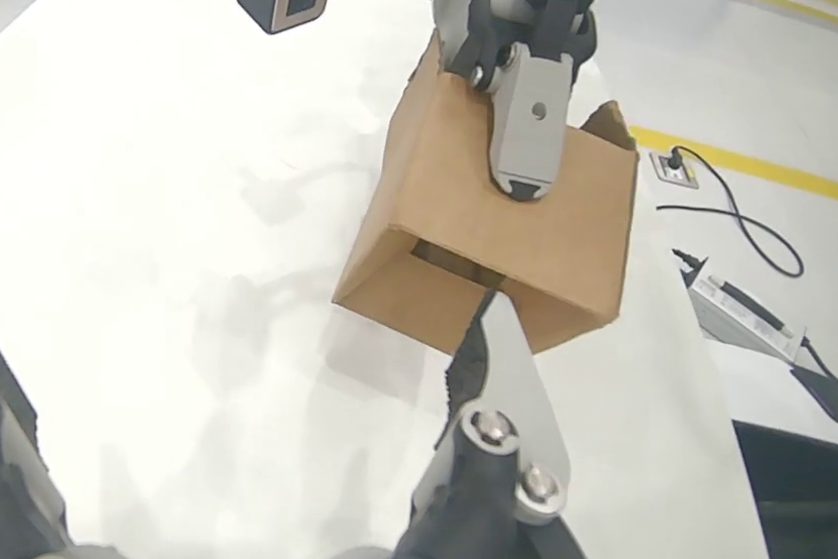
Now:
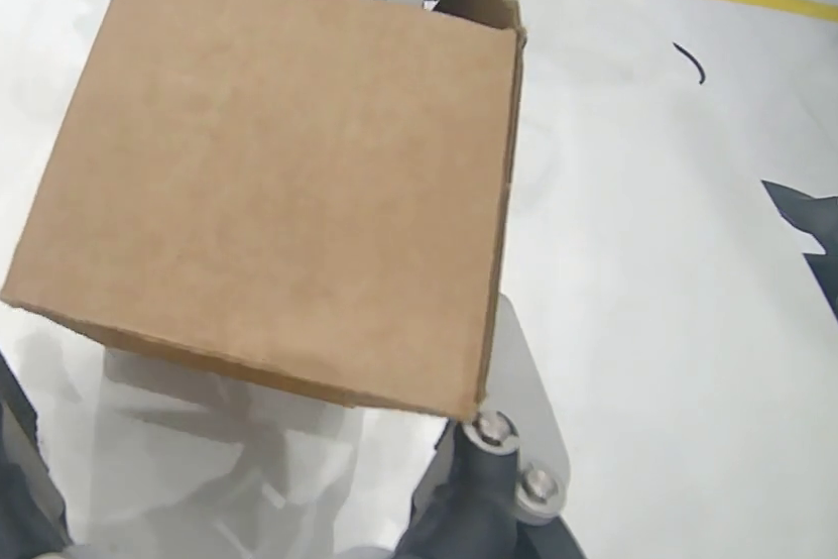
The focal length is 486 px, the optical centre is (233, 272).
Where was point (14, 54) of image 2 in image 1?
[206, 158]
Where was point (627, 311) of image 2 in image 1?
[552, 388]
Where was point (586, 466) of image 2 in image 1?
hidden
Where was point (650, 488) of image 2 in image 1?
hidden
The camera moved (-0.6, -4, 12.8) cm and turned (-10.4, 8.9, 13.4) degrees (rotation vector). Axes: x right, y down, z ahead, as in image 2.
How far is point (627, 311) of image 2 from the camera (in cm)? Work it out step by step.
In image 1: (552, 388)
Lens distortion: too large to triangulate
Estimated depth ~ 18.1 cm
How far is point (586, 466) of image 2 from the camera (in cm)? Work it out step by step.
In image 1: hidden, so can't triangulate
Estimated depth ~ 15.2 cm
